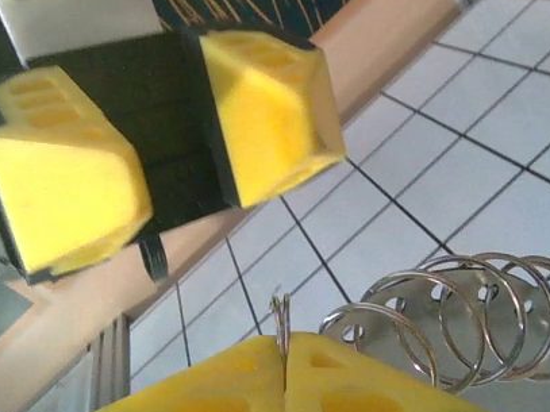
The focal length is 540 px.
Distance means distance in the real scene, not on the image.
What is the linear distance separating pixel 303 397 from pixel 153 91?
135 mm

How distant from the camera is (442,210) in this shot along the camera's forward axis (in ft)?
1.68

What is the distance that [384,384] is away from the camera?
0.07 m

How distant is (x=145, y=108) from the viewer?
0.18 meters

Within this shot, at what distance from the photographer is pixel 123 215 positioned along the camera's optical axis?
0.352 feet

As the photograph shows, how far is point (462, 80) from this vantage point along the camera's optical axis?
0.62 meters

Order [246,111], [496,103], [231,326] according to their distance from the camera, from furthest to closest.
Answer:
1. [231,326]
2. [496,103]
3. [246,111]

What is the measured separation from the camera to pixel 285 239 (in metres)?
0.67

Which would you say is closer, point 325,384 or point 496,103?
point 325,384

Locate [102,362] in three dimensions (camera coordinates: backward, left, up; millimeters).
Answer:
(-785, 250, -225)

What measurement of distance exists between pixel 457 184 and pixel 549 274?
150 millimetres

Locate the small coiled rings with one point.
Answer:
(491,326)

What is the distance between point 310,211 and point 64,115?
560 mm

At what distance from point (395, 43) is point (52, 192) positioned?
74.3 centimetres

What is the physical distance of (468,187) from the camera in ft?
1.67

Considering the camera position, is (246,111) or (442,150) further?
(442,150)

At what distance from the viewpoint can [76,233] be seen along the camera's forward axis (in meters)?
0.11

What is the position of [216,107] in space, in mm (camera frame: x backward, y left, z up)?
(-171, 19, 32)
